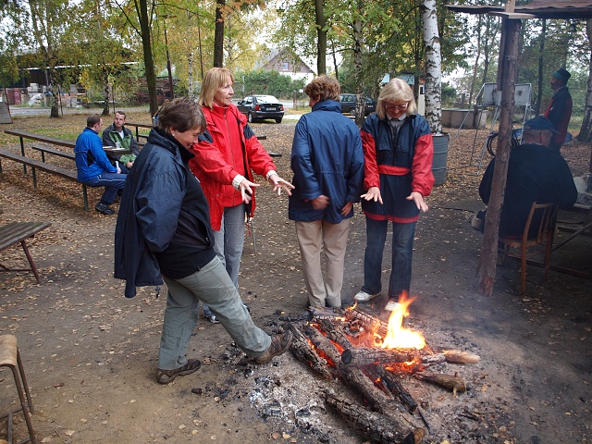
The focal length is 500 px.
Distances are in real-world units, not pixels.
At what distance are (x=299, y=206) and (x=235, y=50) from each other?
34558mm

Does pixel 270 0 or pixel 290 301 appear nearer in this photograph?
pixel 290 301

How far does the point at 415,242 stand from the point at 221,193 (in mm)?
3301

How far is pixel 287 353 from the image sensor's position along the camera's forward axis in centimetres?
370

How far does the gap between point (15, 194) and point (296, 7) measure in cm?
978

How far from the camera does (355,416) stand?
2.87m

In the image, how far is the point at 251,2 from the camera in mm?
10000

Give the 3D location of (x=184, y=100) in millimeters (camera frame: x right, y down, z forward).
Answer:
(-679, -740, 3023)

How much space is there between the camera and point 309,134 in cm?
398

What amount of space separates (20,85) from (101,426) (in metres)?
54.6

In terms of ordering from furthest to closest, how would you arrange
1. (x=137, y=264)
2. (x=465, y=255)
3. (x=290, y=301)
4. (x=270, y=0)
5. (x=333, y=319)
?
(x=270, y=0) > (x=465, y=255) > (x=290, y=301) > (x=333, y=319) > (x=137, y=264)

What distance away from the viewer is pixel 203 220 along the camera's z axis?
121 inches

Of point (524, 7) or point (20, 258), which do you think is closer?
point (524, 7)

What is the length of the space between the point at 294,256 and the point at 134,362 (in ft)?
8.90

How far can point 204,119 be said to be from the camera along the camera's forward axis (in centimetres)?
311

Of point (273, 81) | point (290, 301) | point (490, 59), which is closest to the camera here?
point (290, 301)

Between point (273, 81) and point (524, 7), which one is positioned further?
point (273, 81)

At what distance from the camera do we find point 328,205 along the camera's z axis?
4.09m

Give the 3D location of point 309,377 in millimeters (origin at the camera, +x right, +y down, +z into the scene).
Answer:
(92, 1070, 3408)

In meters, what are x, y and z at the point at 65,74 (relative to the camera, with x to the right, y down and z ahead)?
(-11.94, -7.63, 25.69)

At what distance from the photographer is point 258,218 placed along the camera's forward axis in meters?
7.85

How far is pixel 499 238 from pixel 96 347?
3.85 meters

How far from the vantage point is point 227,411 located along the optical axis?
3.12 metres
